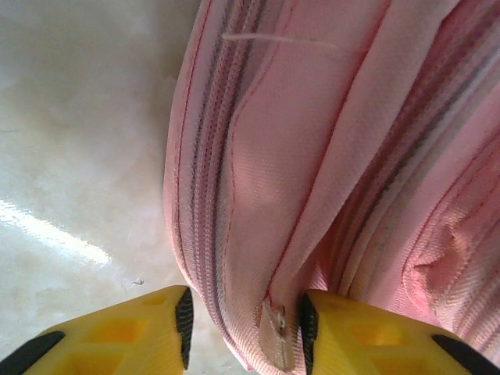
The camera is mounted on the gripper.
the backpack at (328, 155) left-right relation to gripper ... Right
